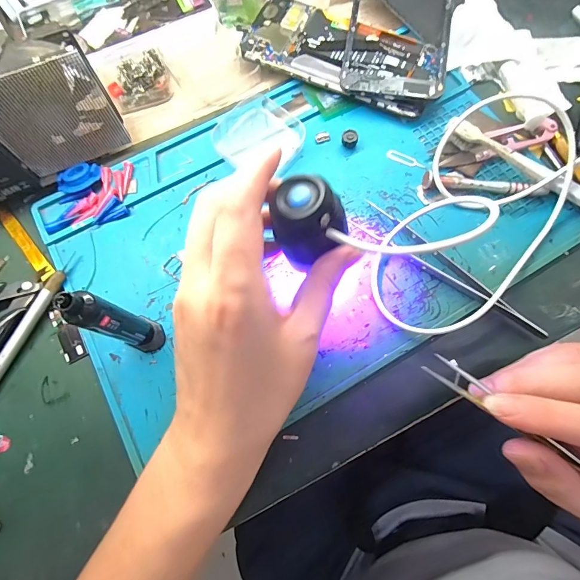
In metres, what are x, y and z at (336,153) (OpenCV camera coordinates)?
(0.039, -0.115, 0.291)

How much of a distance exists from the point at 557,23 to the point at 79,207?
469 millimetres

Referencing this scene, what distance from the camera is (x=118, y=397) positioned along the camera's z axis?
9.35 inches

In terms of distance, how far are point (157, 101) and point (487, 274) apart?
31.6cm

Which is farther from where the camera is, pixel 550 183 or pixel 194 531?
pixel 550 183

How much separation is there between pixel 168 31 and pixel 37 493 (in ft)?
1.316

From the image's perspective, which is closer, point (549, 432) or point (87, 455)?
point (549, 432)

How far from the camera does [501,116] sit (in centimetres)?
29.4

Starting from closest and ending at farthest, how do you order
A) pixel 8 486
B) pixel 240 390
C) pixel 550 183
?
pixel 240 390 < pixel 8 486 < pixel 550 183

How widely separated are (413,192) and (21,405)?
1.078ft

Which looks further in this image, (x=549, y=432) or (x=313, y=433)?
(x=313, y=433)

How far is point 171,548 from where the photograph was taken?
15.2 centimetres

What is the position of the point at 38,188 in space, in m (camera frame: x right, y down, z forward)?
(-0.205, -0.083, 0.281)

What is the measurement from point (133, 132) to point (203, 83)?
8.0cm

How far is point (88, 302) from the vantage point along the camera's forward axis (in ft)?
0.573

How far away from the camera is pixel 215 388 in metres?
0.157

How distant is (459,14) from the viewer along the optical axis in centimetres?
30.9

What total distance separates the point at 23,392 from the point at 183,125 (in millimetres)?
247

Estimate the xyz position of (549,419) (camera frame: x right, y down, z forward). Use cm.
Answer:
(11.8, 5.9, 15.7)

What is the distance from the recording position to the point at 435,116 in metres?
0.301

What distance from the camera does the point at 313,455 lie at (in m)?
0.227

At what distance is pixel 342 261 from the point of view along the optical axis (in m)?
0.182

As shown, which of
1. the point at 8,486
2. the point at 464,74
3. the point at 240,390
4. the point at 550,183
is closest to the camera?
the point at 240,390
